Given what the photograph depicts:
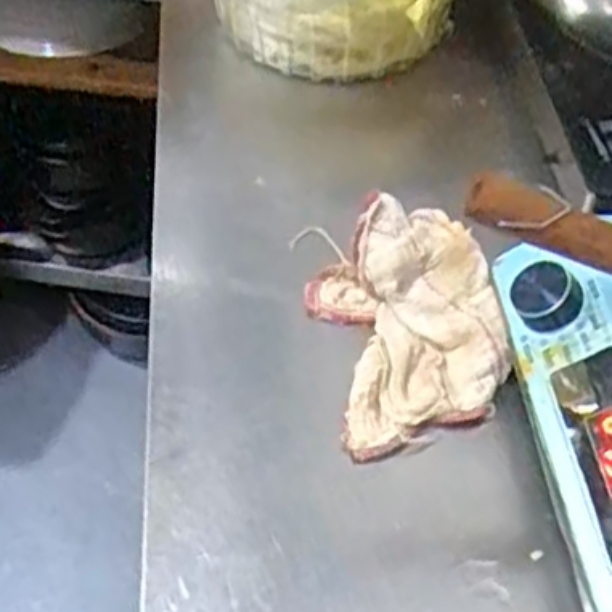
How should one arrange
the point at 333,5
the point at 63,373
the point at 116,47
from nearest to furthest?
the point at 333,5
the point at 116,47
the point at 63,373

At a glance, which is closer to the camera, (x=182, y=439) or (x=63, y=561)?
(x=182, y=439)

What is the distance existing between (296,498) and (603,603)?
0.171 metres

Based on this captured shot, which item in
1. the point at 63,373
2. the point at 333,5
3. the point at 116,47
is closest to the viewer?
the point at 333,5

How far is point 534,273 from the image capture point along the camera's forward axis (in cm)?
58.9

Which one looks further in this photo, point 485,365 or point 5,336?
point 5,336

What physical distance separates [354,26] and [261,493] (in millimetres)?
373

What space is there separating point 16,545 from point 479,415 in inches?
42.18

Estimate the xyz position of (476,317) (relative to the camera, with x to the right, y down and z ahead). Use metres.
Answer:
(0.108, 0.007, 0.604)

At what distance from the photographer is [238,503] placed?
536 millimetres

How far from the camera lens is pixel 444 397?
58.4 cm

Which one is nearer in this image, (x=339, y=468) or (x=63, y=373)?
(x=339, y=468)

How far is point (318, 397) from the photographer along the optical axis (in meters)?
0.573

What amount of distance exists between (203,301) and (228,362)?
0.200 ft

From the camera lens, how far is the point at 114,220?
5.142ft

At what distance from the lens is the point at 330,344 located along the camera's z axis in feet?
1.977

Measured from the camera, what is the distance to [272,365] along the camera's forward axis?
1.924ft

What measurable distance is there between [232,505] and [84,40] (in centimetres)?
93.1

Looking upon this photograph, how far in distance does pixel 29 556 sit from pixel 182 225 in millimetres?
902

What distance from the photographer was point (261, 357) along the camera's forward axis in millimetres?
592

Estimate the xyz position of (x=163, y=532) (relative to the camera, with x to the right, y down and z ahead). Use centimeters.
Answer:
(-7.9, 12.5, 52.7)

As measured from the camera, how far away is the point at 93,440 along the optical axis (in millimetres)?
1547

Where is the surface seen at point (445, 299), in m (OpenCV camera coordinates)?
(0.090, -0.004, 0.610)
